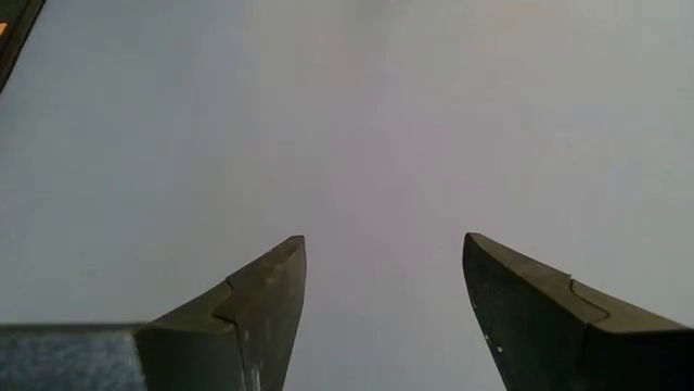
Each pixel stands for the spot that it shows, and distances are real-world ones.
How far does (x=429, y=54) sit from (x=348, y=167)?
0.424 feet

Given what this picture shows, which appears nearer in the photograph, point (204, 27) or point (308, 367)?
point (308, 367)

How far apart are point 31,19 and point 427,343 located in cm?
41.6

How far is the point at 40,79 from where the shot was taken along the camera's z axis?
0.913ft

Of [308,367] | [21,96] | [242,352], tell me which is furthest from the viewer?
[21,96]

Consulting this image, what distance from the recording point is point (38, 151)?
0.812 feet

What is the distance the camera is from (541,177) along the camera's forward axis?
0.242 metres

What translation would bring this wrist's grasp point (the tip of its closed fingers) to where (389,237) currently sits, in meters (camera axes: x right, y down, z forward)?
(0.017, 0.008, 0.112)

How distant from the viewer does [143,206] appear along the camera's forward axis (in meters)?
0.229

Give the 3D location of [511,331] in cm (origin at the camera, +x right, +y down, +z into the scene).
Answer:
(3.7, 3.1, 7.9)

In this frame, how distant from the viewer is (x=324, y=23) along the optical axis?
30.9 cm

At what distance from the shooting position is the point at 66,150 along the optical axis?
248 mm

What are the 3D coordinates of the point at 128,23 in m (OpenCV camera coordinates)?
(-0.193, -0.151, 0.308)

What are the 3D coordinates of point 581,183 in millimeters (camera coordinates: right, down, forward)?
(163, -8, 241)

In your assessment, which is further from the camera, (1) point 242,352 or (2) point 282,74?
(2) point 282,74

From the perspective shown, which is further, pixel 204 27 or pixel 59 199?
pixel 204 27

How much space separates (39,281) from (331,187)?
0.184 meters

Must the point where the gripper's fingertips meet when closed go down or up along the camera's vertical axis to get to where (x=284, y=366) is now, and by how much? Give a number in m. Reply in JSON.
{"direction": "down", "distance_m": 0.024}

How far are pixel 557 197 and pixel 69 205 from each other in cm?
32.4

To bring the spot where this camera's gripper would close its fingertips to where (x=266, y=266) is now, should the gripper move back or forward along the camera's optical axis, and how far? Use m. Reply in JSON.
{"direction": "back", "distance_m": 0.026}

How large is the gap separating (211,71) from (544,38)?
28.5 cm

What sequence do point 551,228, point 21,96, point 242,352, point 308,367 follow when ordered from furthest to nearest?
point 21,96, point 551,228, point 308,367, point 242,352

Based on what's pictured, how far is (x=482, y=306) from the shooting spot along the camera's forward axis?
0.093 metres

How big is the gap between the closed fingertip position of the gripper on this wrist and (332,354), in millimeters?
109

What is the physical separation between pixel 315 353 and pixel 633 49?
35.5 cm

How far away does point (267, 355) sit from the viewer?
0.073 metres

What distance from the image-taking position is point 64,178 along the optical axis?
0.781ft
